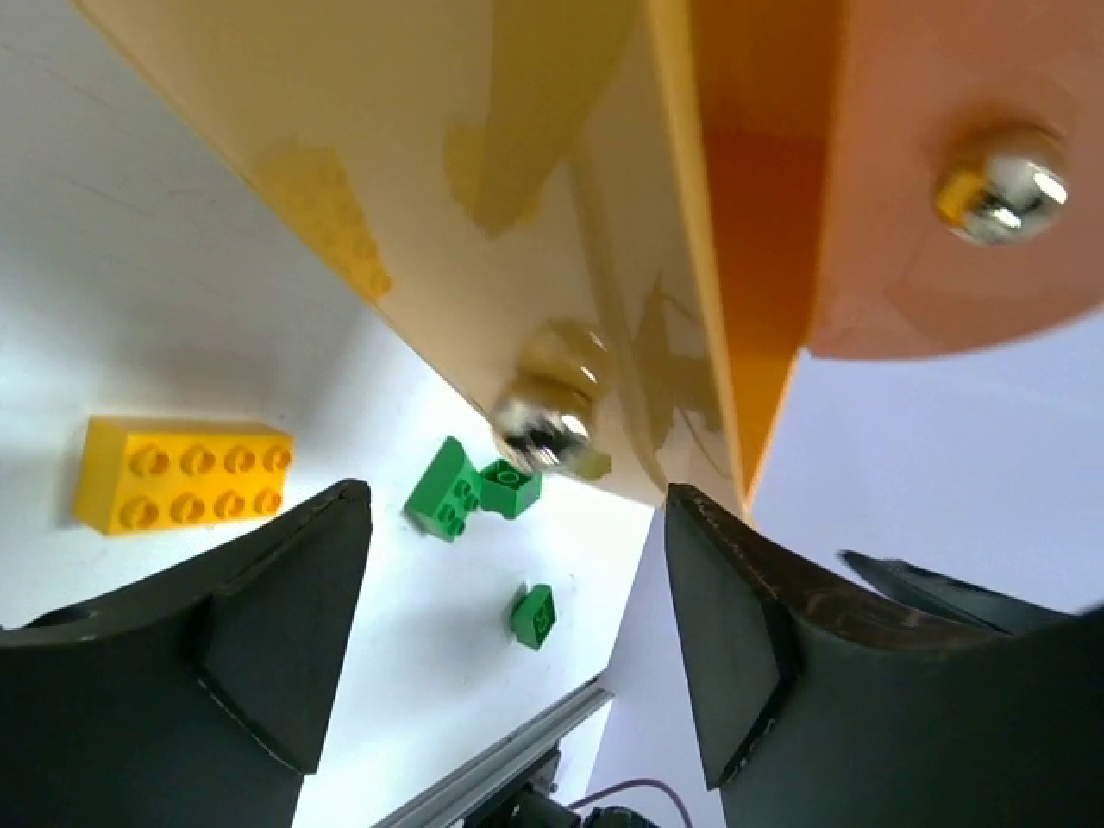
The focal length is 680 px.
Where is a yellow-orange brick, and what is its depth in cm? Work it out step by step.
Position in the image: (150, 473)
Edge pixels: (81, 474), (282, 481)
Apparent size = sqrt((282 - 81)**2 + (481 - 474)**2) = 201 px
Physical size ~ 6.3 cm
Depth = focal length * physical size / apparent size = 680 * 6.3 / 201 = 21.3 cm
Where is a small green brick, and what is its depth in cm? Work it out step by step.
Position in the image: (442, 499)
Edge pixels: (425, 531), (469, 461)
Apparent size = sqrt((469 - 425)**2 + (531 - 461)**2) = 83 px
Physical size ~ 4.4 cm
Depth = focal length * physical size / apparent size = 680 * 4.4 / 83 = 36.0 cm
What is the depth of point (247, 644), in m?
0.09
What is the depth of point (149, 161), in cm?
19.4
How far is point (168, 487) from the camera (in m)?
0.21
